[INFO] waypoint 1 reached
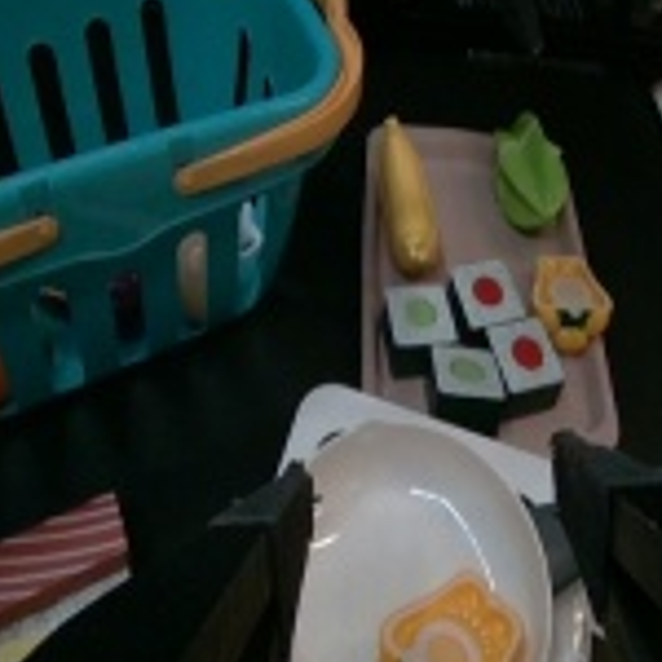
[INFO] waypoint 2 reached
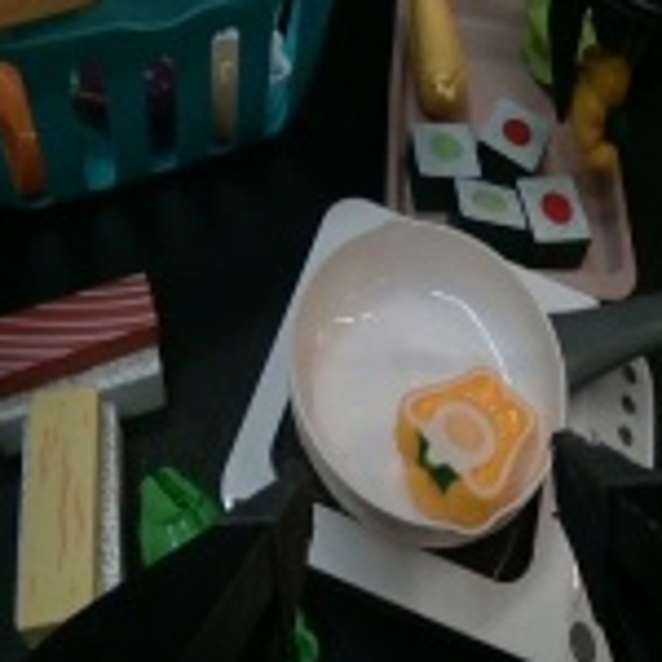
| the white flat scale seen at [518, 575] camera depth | 27cm |
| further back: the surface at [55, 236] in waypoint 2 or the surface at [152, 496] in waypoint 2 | The surface at [55, 236] in waypoint 2 |
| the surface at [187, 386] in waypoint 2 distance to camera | 35cm |
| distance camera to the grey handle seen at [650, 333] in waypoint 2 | 30cm |
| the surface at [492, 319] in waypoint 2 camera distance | 31cm |
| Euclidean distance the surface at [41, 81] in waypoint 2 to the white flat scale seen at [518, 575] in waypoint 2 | 26cm |
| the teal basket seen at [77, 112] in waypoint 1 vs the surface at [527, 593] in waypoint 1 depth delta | 16cm |
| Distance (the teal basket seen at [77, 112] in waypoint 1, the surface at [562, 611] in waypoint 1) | 35cm |
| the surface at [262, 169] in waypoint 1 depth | 32cm |
